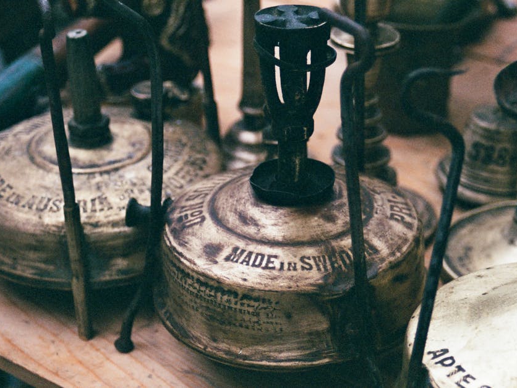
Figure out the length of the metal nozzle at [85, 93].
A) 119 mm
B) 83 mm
B
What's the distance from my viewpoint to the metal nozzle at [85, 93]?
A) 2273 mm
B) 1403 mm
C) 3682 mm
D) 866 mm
D
